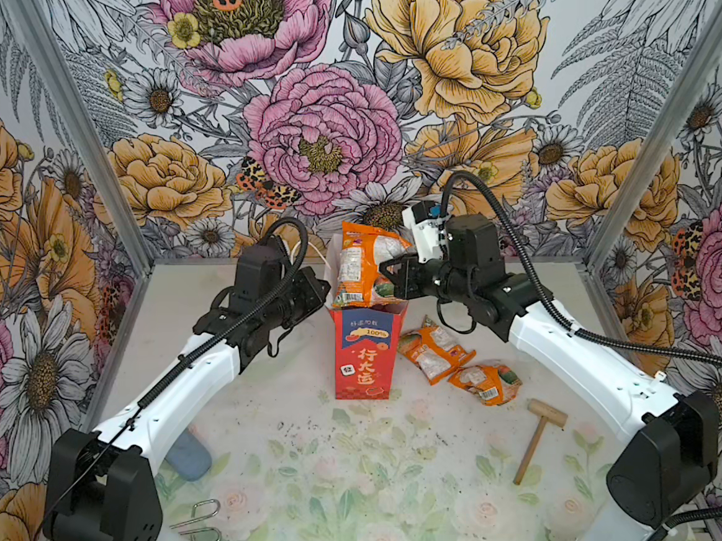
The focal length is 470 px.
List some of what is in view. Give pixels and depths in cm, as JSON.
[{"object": "blue grey oval sponge", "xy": [193, 461], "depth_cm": 87.9}, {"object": "wooden mallet", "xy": [547, 413], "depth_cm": 94.2}]
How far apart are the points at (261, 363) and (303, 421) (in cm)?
16.4
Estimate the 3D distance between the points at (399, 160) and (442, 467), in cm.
65.1
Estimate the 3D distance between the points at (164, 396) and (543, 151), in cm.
93.4
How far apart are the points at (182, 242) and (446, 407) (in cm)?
78.5
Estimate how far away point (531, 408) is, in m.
0.960
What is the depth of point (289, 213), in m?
1.165
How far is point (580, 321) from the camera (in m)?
1.133
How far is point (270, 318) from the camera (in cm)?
68.1
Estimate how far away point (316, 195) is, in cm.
112.6
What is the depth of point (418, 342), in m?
1.020
